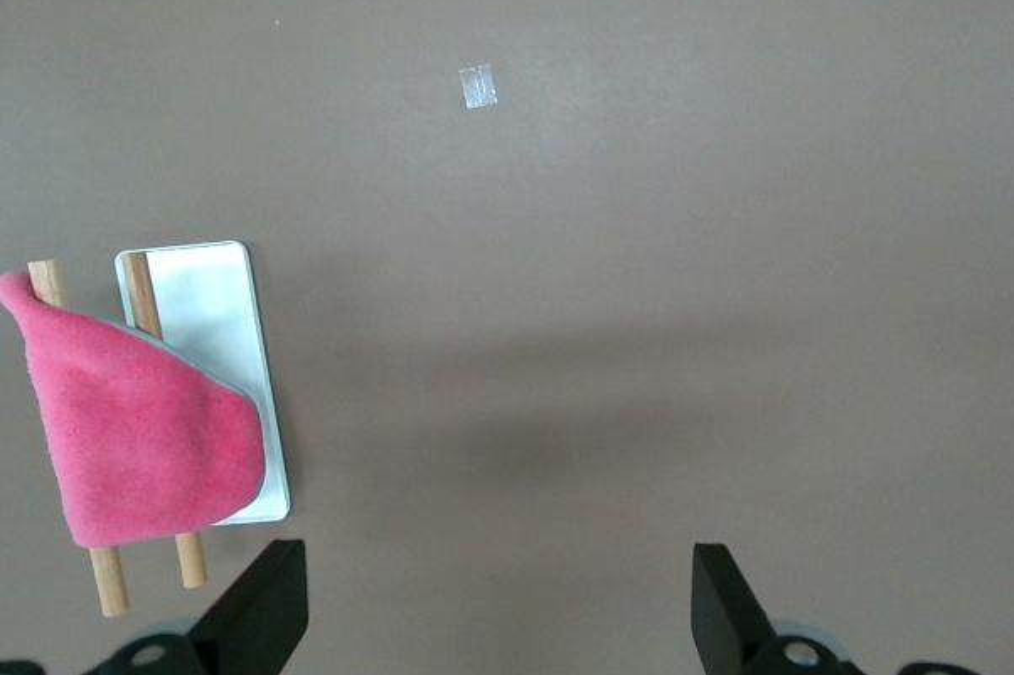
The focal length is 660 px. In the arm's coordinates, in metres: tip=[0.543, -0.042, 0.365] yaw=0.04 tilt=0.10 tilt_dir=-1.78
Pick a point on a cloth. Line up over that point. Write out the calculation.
Cloth: pixel (142, 435)
Going straight down, the gripper lands at: (543, 300)
Error right in the picture ≈ -0.259 m
Error up in the picture ≈ -0.062 m
Picture right, in the arm's axes = (cos(yaw), sin(yaw)) = (cos(0.04), sin(0.04)) = (0.999, 0.040)
Picture up, in the arm's axes = (-sin(yaw), cos(yaw)) = (-0.040, 0.999)
Move = error right * picture right + error up * picture up = -0.259 * (0.999, 0.040) + (-0.062) * (-0.040, 0.999) = (-0.256, -0.072) m
Goal = tip + move = (0.543, -0.042) + (-0.256, -0.072) = (0.287, -0.114) m
Distance to move = sqrt((-0.256)^2 + (-0.072)^2) = 0.266 m
Lined up already (within 0.02 m)? 0.266 >= 0.02, so no
